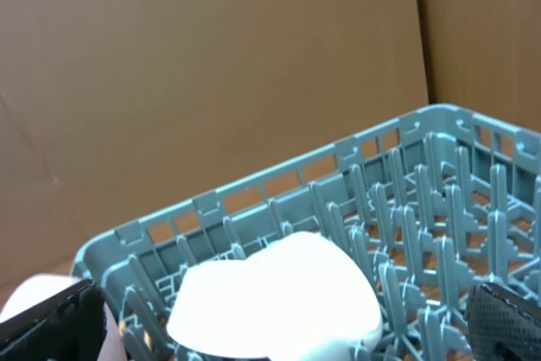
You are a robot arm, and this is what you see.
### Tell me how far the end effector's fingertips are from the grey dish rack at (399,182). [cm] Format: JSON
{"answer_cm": 40.3}

